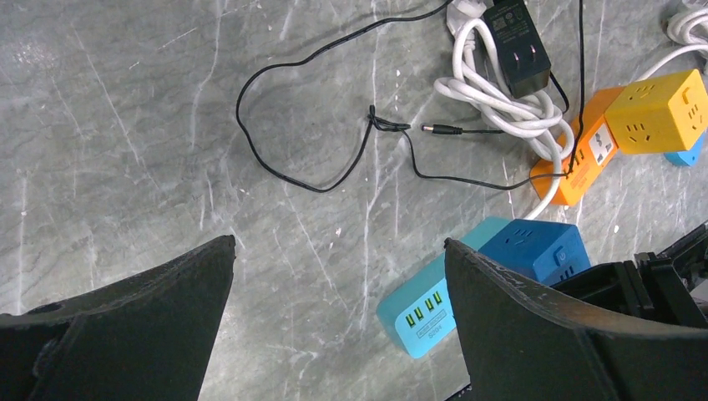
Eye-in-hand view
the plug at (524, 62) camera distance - 29.4 cm
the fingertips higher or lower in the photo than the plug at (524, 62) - lower
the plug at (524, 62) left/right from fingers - 14.5 cm to the right
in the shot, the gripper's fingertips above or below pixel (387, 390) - above
